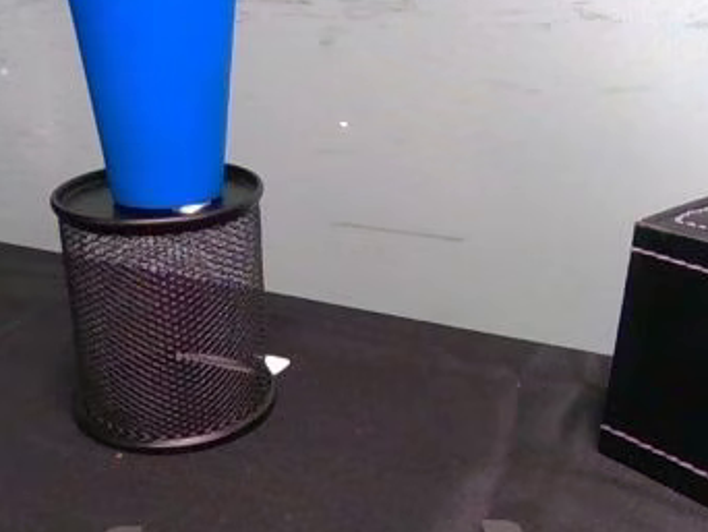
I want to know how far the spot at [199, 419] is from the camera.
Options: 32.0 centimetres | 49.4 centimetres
32.0 centimetres
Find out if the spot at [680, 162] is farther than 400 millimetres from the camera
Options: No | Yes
Yes
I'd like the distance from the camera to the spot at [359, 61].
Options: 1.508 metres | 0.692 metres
0.692 metres
